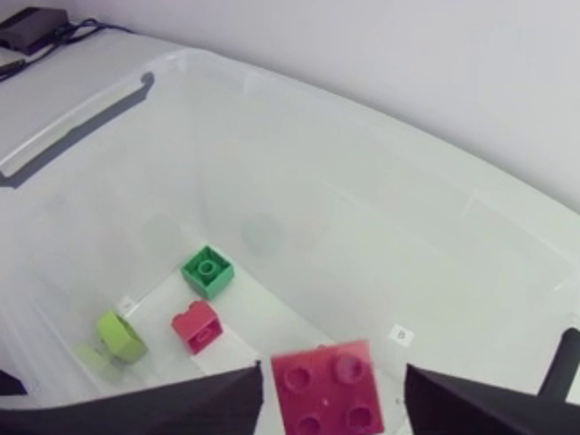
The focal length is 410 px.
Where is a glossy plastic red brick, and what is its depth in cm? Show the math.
Position in the image: (322, 377)
Edges: (280, 404), (373, 385)
Apparent size = √((373 − 280)² + (404 − 385)²) = 95 px
Real size ≈ 2.8 cm
Depth = focal length × real size / apparent size = 410 × 2.8 / 95 = 12.1 cm
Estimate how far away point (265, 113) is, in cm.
21.8
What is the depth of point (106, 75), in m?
0.512
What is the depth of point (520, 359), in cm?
17.1
